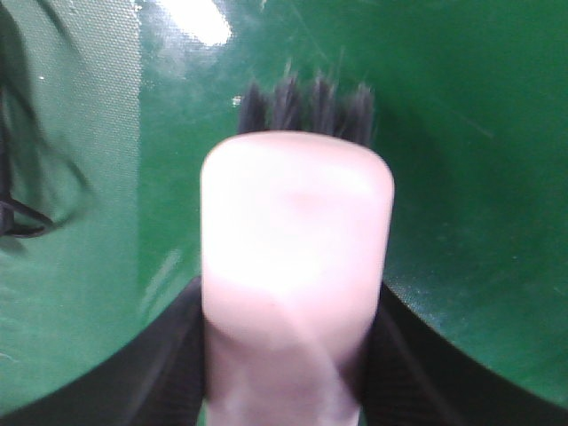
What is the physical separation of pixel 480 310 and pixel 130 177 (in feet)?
0.548

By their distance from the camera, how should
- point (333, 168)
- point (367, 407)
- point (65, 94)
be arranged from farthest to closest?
point (65, 94) → point (367, 407) → point (333, 168)

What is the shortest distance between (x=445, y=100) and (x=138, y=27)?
0.118m

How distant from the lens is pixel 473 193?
0.590 ft

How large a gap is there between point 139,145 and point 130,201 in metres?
0.027

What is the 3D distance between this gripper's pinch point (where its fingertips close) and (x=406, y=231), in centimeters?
8.8

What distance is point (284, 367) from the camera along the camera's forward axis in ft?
0.324

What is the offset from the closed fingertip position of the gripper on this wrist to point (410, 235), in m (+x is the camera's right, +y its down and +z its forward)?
(0.054, -0.014, 0.069)

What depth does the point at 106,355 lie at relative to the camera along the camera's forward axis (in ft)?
0.754

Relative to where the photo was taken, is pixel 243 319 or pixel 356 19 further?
pixel 356 19

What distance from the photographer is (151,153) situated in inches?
7.32

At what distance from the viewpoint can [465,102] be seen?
16.7 centimetres

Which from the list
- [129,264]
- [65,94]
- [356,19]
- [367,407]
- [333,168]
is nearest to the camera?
[333,168]

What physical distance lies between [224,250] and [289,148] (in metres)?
0.026

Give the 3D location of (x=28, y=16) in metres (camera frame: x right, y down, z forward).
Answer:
(-0.098, -0.070, 0.170)

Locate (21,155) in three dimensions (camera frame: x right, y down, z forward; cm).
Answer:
(-11.3, -1.8, 19.0)

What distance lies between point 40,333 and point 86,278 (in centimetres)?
4.6

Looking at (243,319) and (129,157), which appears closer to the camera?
(243,319)

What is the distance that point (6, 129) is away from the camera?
18.5cm

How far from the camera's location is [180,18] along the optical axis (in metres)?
0.163

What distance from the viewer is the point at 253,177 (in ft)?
0.296

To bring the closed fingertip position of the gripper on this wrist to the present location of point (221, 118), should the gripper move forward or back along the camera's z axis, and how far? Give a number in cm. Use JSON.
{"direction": "forward", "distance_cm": 5.6}

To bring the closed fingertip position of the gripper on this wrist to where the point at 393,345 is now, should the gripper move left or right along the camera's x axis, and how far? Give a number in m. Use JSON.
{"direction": "right", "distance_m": 0.023}

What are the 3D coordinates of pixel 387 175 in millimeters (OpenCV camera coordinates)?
(22, -5, 96)

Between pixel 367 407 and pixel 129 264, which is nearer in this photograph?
pixel 367 407

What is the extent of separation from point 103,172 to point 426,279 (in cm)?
14.9

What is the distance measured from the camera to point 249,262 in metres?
0.094
